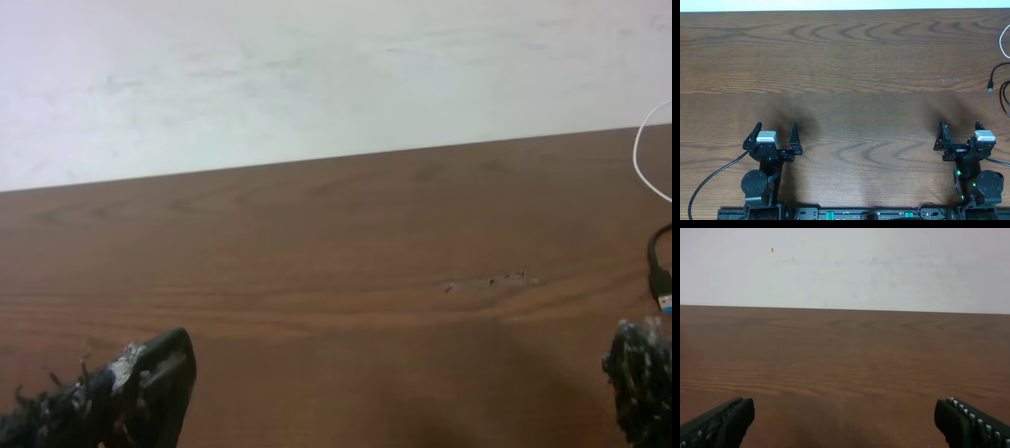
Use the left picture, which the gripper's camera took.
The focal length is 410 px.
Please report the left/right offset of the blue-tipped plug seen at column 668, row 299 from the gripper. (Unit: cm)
20.8 centimeters right.
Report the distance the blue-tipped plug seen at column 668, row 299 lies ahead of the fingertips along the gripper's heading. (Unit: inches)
Roughly 7.4 inches ahead of the tips.
